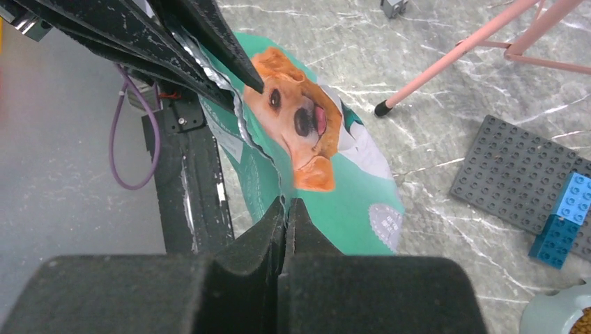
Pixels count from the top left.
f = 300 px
Please identify which of the spot at column 486, row 14 and the spot at column 187, row 14 is nearest the camera. Answer in JSON.
Answer:
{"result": "spot at column 187, row 14"}
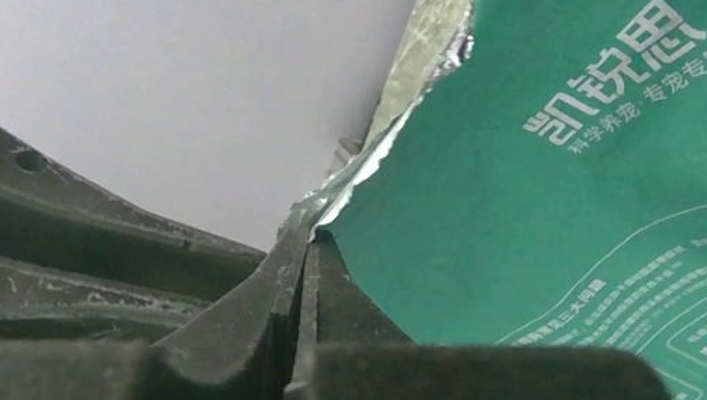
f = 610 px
Please identify which of the spot at column 320, row 329 and the spot at column 340, row 66 is nearest the camera. Answer in JSON.
Answer:
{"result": "spot at column 320, row 329"}
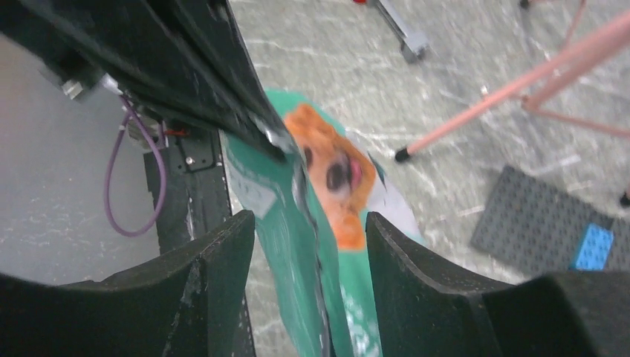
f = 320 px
Please identify which of the spot at column 200, row 191 and the spot at column 88, row 38 is nearest the camera. Answer in JSON.
Answer:
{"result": "spot at column 88, row 38"}
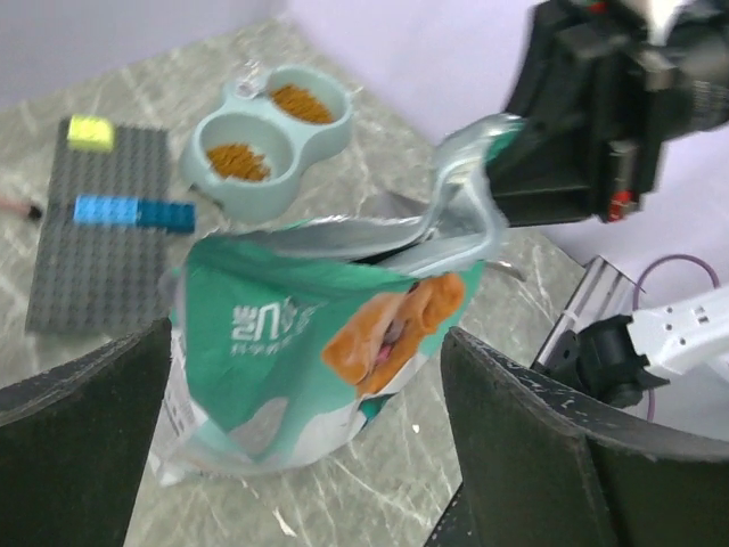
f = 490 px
Please identify which of the spot at column 367, row 27 and the spot at column 472, row 441 is nearest the camera. Answer in JSON.
Answer:
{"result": "spot at column 472, row 441"}
